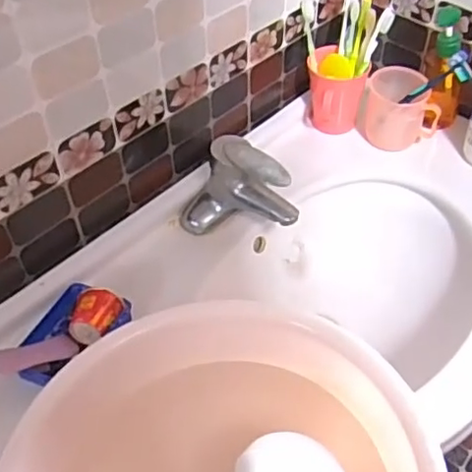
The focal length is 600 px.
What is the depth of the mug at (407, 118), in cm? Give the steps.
Edges: (400, 66), (400, 150)
True size ≈ 12.7 cm
Apparent size = 150 - 66 = 84 px
Distance from the camera = focal length · true size / apparent size = 600 · 12.7 / 84 = 90.7 cm
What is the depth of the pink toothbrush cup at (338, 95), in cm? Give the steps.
Edges: (335, 45), (335, 134)
True size ≈ 13.6 cm
Apparent size = 134 - 45 = 89 px
Distance from the camera = focal length · true size / apparent size = 600 · 13.6 / 89 = 91.7 cm
